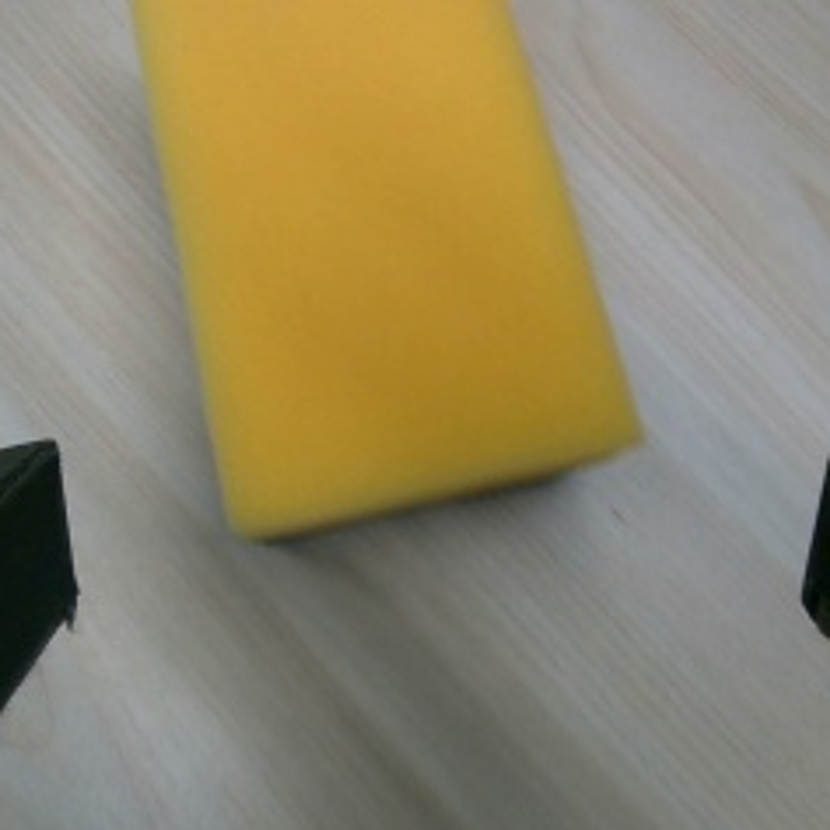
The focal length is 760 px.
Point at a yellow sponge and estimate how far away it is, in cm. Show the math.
Position in the image: (415, 383)
Edge pixels: (185, 273), (565, 189)
Size in pixels = √((565 - 185)² + (273 - 189)²) = 389 px
True size ≈ 6.3 cm
Distance from the camera = focal length · true size / size in pixels = 760 · 6.3 / 389 = 12.3 cm
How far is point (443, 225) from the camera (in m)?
0.122
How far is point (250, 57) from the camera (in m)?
0.126
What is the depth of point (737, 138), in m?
0.175
